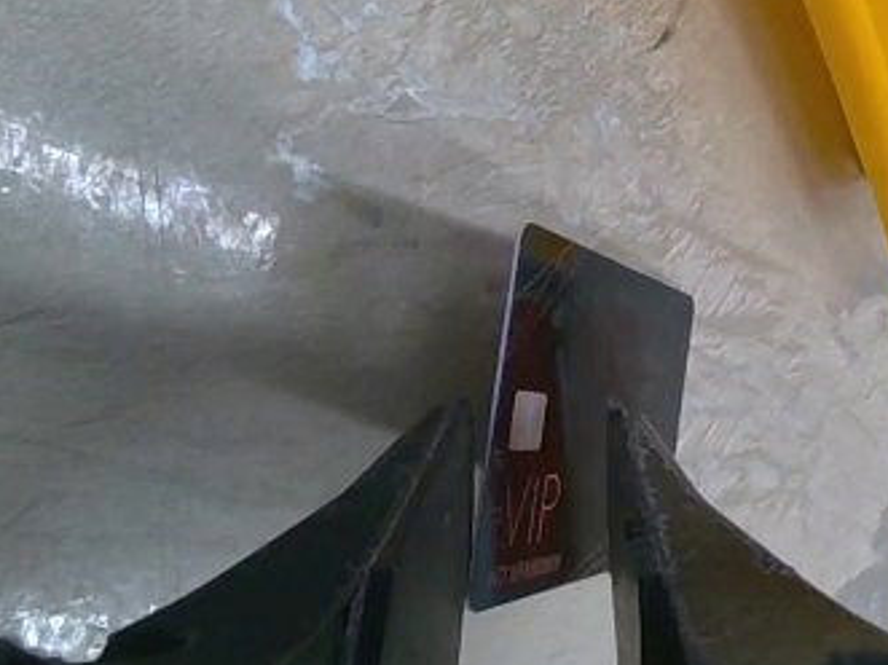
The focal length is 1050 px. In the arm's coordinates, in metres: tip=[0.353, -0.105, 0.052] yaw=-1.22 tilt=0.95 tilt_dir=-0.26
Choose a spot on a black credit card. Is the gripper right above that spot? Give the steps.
Black credit card: at (596, 336)
Where the gripper would land: (485, 411)
Offset right in the image: about 0.031 m
Offset up in the image: about 0.006 m
Image right, in the arm's axes = (cos(yaw), sin(yaw)) = (cos(-1.22), sin(-1.22)) = (0.344, -0.939)
Image up, in the arm's axes = (-sin(yaw), cos(yaw)) = (0.939, 0.344)
Move = offset right * image right + offset up * image up = 0.031 * (0.344, -0.939) + 0.006 * (0.939, 0.344) = (0.016, -0.027) m
Goal = tip + move = (0.353, -0.105) + (0.016, -0.027) = (0.369, -0.132) m
Length of the move = sqrt(0.016^2 + (-0.027)^2) = 0.031 m
Lined up (within 0.02 m)? 0.031 >= 0.02, so no
